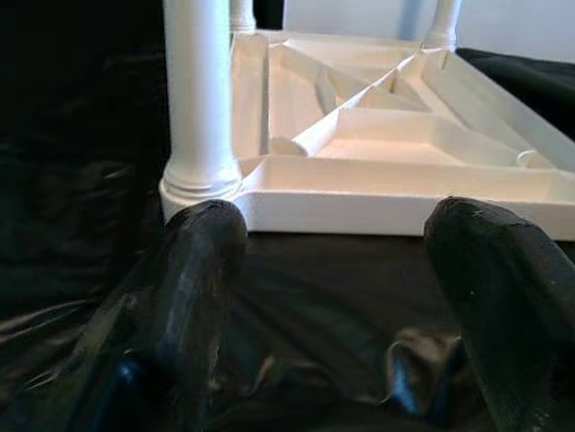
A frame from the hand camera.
What's the z-distance of point <565, 281> from the camera, in cm?
6.4
As seen in the photo, which lies farther from the camera: point <317, 331> or point <292, 193>?
point <292, 193>
Determine whether point <567, 266> is positioned at a distance of less than 11 cm from the camera.
yes
